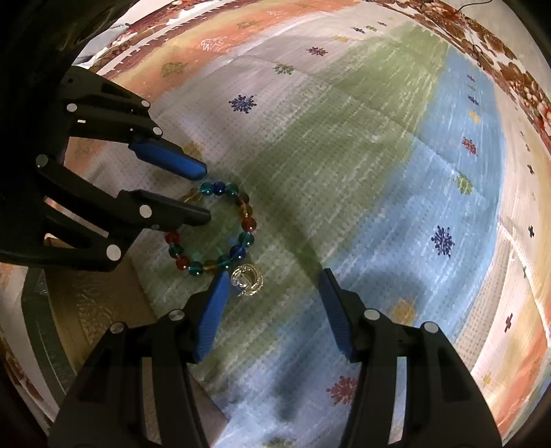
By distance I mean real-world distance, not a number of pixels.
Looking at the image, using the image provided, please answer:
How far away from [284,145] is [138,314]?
6.20 inches

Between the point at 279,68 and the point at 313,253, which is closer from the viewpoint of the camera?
the point at 313,253

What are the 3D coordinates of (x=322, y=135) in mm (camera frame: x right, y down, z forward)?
(34, -64, 142)

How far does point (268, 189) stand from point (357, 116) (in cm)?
9.5

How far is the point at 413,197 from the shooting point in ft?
0.407

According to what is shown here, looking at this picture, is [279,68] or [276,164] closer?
[276,164]

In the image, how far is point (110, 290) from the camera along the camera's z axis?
11.7cm

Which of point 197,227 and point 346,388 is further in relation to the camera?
point 197,227

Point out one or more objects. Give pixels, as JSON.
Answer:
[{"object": "ring", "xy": [247, 275]}]

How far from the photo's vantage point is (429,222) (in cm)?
11.8

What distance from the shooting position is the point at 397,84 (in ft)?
0.512

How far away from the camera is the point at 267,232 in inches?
5.02

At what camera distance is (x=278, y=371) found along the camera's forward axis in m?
0.100

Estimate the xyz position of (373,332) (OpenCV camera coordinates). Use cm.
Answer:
(3.6, 4.1, 6.5)

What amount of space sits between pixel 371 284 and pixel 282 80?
0.180m

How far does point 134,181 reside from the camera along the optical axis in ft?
0.467

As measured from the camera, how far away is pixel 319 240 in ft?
0.405

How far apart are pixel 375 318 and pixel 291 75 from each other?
0.653 ft
